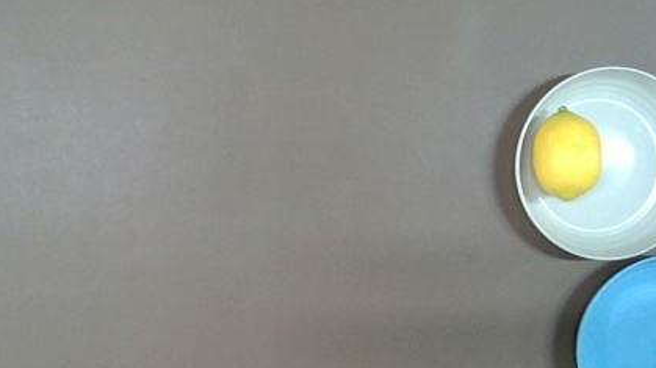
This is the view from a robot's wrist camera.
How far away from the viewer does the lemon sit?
58.0 centimetres
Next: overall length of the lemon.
9.0 centimetres
